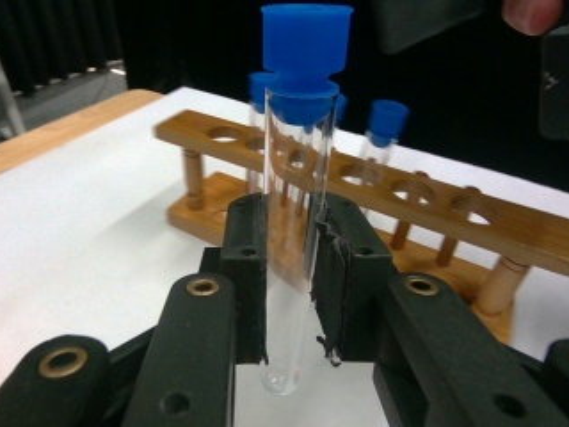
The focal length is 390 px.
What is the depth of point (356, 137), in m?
0.435
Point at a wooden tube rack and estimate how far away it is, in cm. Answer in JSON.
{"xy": [530, 235], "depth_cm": 17.5}
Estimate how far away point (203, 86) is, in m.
1.410
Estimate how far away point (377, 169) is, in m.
0.208
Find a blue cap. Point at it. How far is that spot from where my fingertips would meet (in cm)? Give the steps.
Where the fingertips would meet: at (285, 239), depth: about 11.4 cm
Blue cap: at (390, 112), depth: about 18.8 cm
Forward = object depth - fingertip depth = 18.8 - 11.4 = 7.4 cm
Right of the fingertips: about 5.7 cm
Down from the fingertips: about -5.7 cm
Total distance = sqrt(forward^2 + right^2 + down^2) = sqrt(7.4^2 + 5.7^2 + (-5.7)^2) = 10.9 cm
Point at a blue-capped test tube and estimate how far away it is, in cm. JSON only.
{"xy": [306, 29], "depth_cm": 5.6}
